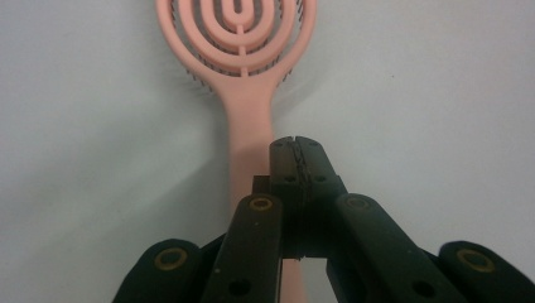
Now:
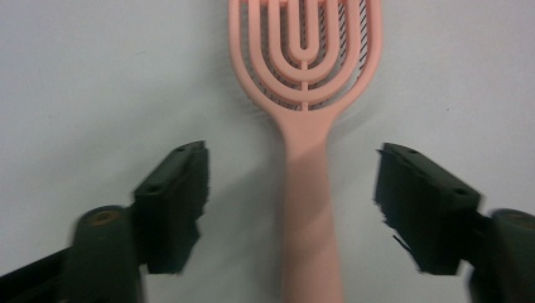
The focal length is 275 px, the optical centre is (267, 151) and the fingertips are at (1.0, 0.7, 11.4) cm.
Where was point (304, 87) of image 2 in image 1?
[242, 52]
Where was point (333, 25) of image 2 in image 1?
out of view
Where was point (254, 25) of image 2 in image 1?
out of view
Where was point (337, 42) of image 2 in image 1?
[272, 2]
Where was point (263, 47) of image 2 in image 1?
[194, 13]
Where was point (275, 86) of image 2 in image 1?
[211, 52]
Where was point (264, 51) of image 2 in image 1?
[196, 17]
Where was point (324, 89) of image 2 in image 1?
[263, 51]
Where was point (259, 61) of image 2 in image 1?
[191, 27]
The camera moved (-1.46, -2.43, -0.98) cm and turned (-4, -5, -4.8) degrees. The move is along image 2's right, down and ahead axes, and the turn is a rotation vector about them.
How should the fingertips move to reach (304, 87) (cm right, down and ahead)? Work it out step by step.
Match in image 1: (242, 52)
Lens distortion: small
With the camera's turn undone = (242, 52) rotated by (4, 5, 4.8) degrees = (275, 29)
Shift in y = 29 − 87 = -58 px
Pixels from centre = 29 − 151 = -122 px
Depth = (focal length × move down − pixels from centre × move ahead) ÷ shift = (275 × (-2.43) − (-122) × (-0.98)) ÷ (-58) = (-668.25 − 119.56) ÷ (-58) = -787.81 ÷ (-58) = 13.6 cm
Right of the camera = (x − centre x) × depth ÷ focal length = (304 − 267) × 13.6 ÷ 275 = 1.8 cm
Down from the camera = (y − centre y) × depth ÷ focal length = (87 − 151) × 13.6 ÷ 275 = -3.2 cm
Offset = (right, down, depth) − fingertips = (1.8, -3.2, 13.6) − (1.0, 0.7, 11.4) = (0.8, -3.9, 2.2) cm
Would the fingertips close on that exact spot? no
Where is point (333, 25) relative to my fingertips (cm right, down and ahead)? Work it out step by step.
Match in image 1: out of view, so can't triangulate
Estimated depth ≈ 13.4 cm
Right of the camera = (x − centre x) × depth ÷ focal length = (333 − 267) × 13.4 ÷ 275 = 3.2 cm
Down from the camera = (y − centre y) × depth ÷ focal length = (25 − 151) × 13.4 ÷ 275 = -6.1 cm
Offset = (right, down, depth) − fingertips = (3.2, -6.1, 13.4) − (1.0, 0.7, 11.4) = (2.2, -6.8, 2.0) cm
Would the fingertips close on that exact spot? no
